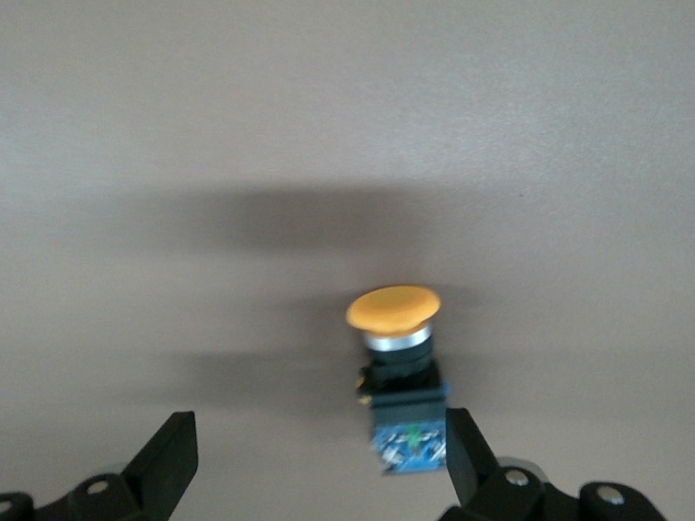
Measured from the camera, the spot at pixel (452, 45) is 7 inches away.
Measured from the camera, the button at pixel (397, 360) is 7 inches away.
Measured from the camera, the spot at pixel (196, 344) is 8 inches away.
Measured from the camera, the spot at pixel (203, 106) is 8 inches away.
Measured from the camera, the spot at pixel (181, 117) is 8 inches away.
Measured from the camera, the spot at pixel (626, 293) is 8 inches away.
